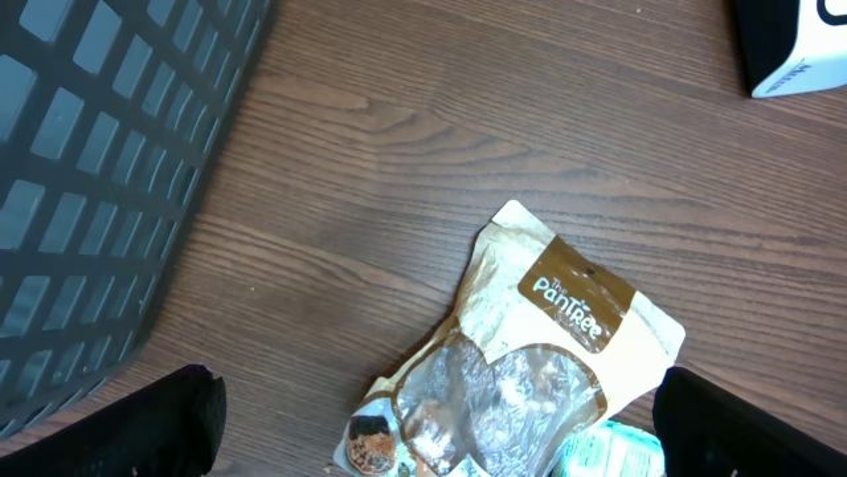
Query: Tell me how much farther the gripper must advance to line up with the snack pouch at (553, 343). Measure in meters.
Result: About 0.156 meters
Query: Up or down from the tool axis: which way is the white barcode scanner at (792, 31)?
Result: Up
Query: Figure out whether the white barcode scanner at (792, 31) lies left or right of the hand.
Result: Right
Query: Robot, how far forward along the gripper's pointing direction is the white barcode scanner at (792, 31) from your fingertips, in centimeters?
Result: About 25.8 centimeters
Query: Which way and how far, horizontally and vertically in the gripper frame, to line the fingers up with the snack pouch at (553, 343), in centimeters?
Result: Right by 8.6 centimeters; down by 11.6 centimeters
